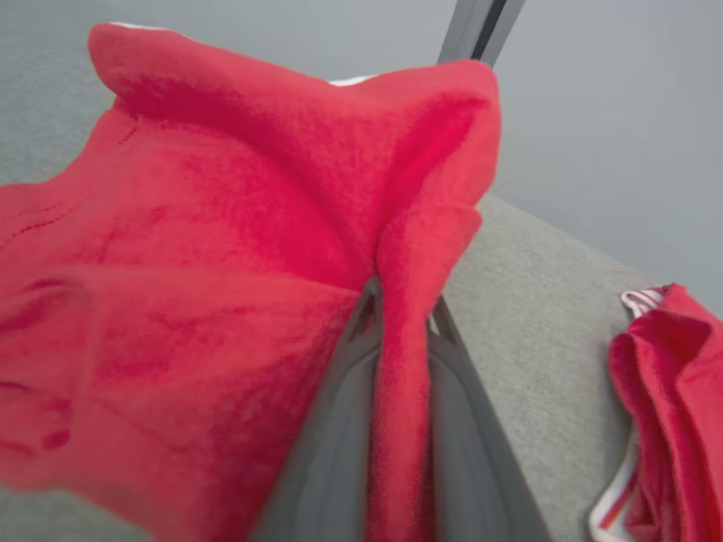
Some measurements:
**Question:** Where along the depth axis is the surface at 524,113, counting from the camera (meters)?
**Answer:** 0.411 m.

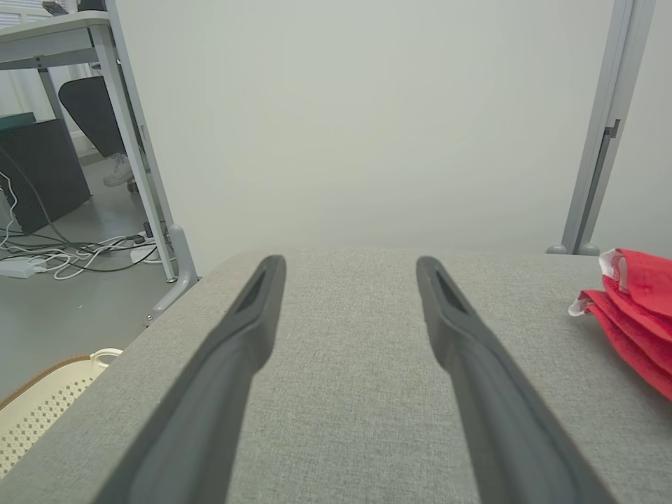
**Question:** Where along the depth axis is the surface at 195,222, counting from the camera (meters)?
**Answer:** 0.931 m.

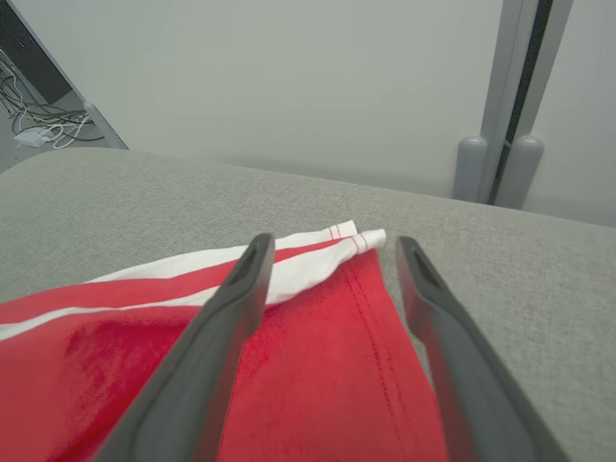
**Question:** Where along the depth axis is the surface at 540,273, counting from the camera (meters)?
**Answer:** 0.159 m.

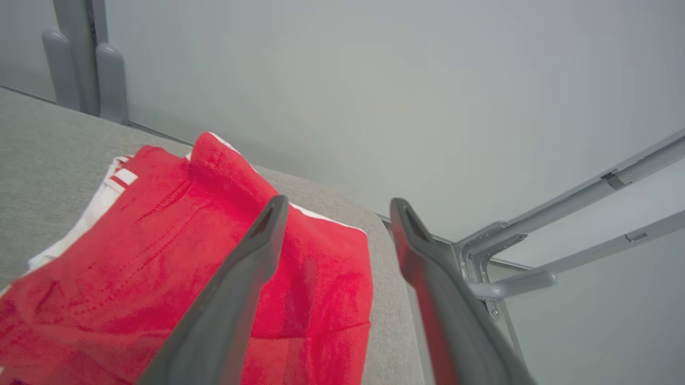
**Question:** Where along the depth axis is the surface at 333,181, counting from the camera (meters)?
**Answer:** 0.637 m.

